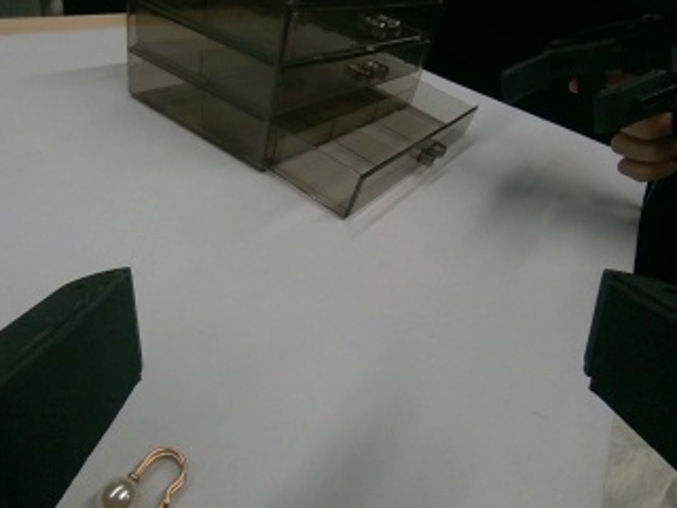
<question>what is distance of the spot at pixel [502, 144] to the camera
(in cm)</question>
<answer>I'd estimate 45.5 centimetres.</answer>
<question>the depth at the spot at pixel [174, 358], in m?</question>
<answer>Around 0.179 metres.</answer>
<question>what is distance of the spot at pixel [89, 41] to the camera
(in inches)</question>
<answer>I'd estimate 15.7 inches.</answer>
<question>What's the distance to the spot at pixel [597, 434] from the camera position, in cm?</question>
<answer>Its depth is about 20.6 centimetres.</answer>
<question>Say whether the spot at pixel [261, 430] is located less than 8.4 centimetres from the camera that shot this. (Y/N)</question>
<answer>N</answer>
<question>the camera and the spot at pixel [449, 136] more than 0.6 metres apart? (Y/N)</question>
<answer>N</answer>
